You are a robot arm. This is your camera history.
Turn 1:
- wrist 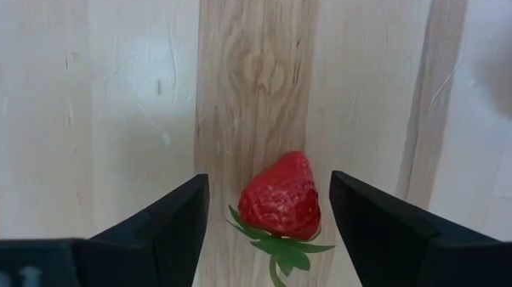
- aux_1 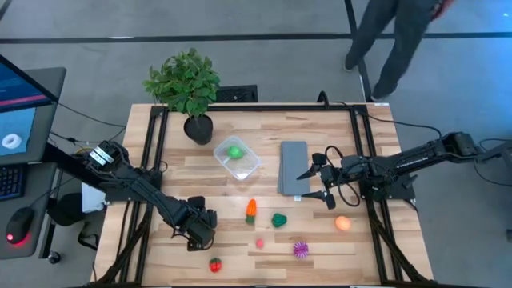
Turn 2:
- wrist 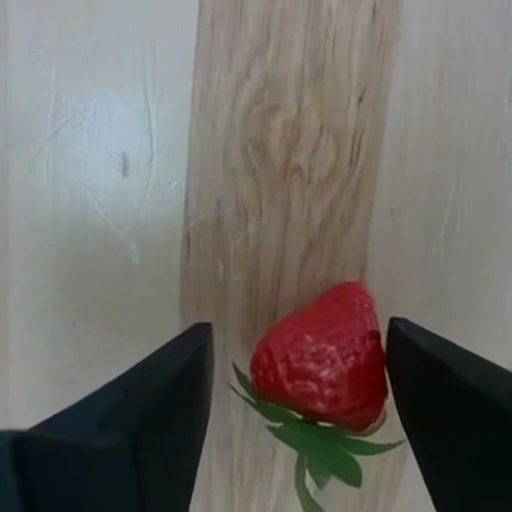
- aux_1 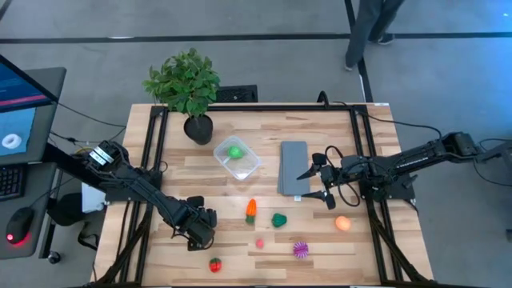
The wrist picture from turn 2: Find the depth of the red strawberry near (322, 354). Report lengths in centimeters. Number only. 9.4
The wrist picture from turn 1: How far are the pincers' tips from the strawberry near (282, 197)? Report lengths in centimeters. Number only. 1.7
